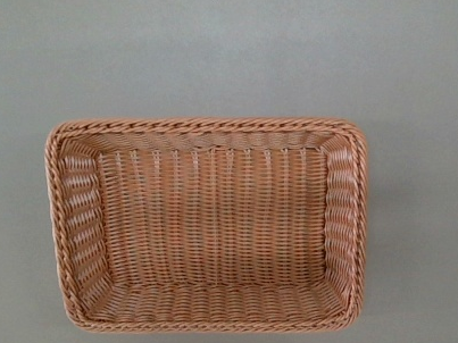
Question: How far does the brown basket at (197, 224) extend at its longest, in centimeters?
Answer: About 34.0 cm

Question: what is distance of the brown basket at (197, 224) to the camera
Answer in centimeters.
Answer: About 54.2 cm

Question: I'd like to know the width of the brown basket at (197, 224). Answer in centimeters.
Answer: About 24.1 cm

